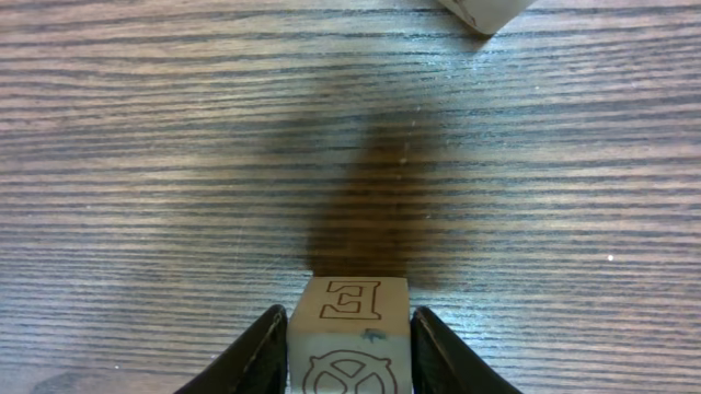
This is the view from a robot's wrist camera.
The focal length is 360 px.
How far apart are the surface at (x=360, y=291) and the surface at (x=35, y=270) in real space, point to point, in m? Answer in JSON.
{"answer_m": 0.120}
Checking: how far is the surface at (x=35, y=270) from my camera right now, in m? Answer in JSON.
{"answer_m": 0.128}
Where along the depth axis is the surface at (x=246, y=88), counting from the camera, in m? Answer in JSON.
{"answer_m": 0.104}
